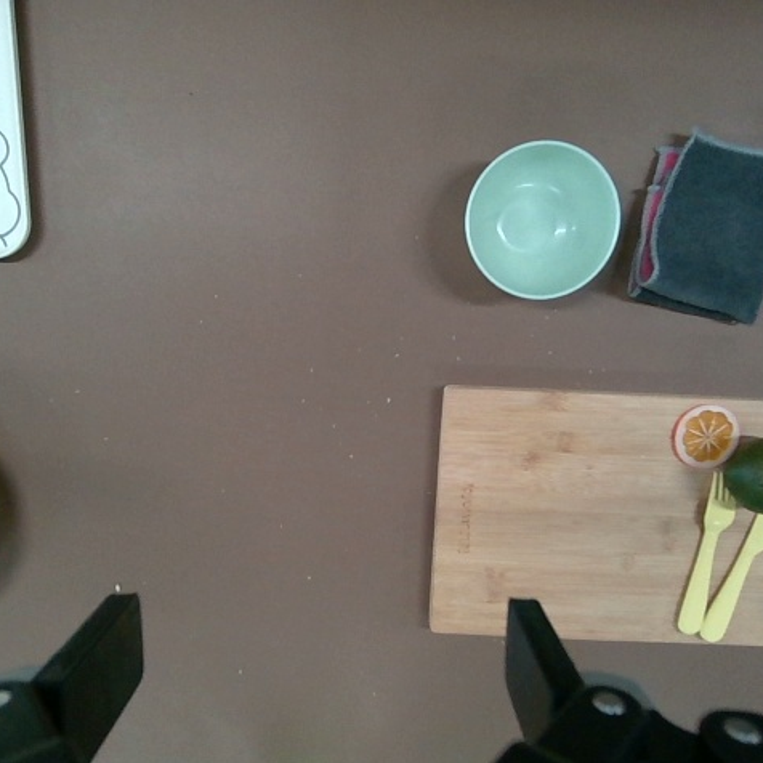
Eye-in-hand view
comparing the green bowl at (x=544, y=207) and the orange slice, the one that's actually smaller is the orange slice.
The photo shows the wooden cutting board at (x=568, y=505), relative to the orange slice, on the left.
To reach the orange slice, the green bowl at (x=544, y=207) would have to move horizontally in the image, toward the right.
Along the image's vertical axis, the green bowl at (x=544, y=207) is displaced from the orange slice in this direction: up.
